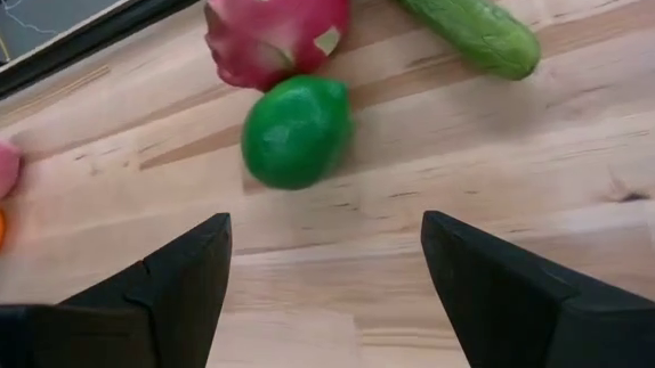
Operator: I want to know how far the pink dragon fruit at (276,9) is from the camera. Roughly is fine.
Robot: approx. 22 cm
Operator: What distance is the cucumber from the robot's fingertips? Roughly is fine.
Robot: approx. 17 cm
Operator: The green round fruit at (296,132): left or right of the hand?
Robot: left
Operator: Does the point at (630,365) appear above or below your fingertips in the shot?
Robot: below
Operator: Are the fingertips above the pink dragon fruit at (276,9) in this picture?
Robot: no
